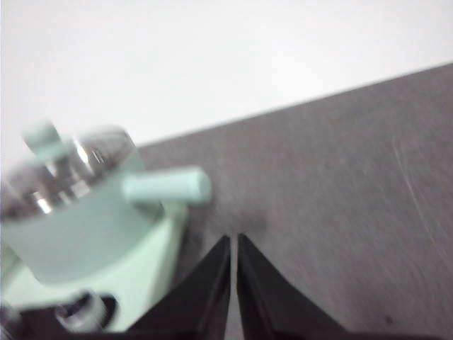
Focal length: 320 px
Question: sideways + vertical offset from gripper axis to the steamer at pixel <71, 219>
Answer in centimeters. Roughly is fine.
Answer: left by 14, down by 7

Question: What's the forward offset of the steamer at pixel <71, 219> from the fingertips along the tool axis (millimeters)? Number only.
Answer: 147

